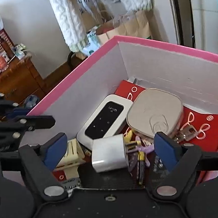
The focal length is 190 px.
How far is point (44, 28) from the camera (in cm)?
135.8
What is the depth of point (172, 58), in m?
0.24
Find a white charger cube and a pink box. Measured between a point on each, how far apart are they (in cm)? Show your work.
White charger cube: pixel (109, 155), depth ~ 21.3 cm
Pink box: pixel (184, 52), depth ~ 22.3 cm
Difference across the image ~ 15.6 cm
Depth difference = 22.3 - 21.3 = 1.0 cm
Straight-line distance = sqrt(difference across the image**2 + depth difference**2) = sqrt(15.6**2 + 1.0**2) = 15.6 cm
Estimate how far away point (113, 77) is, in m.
0.32
